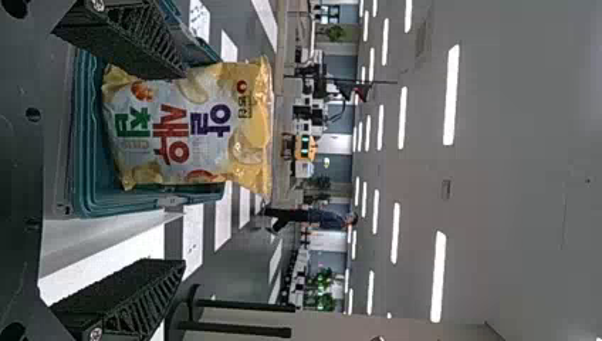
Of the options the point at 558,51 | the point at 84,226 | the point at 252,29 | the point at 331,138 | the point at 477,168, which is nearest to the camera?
the point at 84,226

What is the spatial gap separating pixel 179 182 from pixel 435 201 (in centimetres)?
446.7

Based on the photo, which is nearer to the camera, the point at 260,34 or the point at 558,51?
the point at 558,51

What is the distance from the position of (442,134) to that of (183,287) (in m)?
3.714

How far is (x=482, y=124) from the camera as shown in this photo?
319.9 cm

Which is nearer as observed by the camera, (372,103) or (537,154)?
(537,154)

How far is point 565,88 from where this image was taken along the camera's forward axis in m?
2.106

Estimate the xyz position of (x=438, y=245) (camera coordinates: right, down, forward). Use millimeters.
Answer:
(1827, 1017, 4097)

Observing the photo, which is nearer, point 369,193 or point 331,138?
point 369,193

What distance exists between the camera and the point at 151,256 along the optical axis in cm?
58.2

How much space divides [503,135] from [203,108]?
3129 millimetres

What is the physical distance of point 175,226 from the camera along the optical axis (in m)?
2.274

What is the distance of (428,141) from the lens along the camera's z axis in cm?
481.0

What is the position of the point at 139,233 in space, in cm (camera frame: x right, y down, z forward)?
(-25.5, 10.2, 48.5)

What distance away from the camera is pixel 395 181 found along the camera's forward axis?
670.2cm

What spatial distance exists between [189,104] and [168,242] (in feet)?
6.677

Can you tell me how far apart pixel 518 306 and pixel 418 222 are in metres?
2.607

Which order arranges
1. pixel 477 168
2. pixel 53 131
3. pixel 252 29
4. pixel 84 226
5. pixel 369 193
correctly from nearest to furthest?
pixel 53 131 → pixel 84 226 → pixel 477 168 → pixel 252 29 → pixel 369 193

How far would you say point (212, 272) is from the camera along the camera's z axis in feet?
10.225

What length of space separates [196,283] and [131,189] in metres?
2.553

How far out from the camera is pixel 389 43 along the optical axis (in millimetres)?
7751

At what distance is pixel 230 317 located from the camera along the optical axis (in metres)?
2.822

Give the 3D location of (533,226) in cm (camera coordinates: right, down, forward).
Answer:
(178.7, 44.4, 234.9)
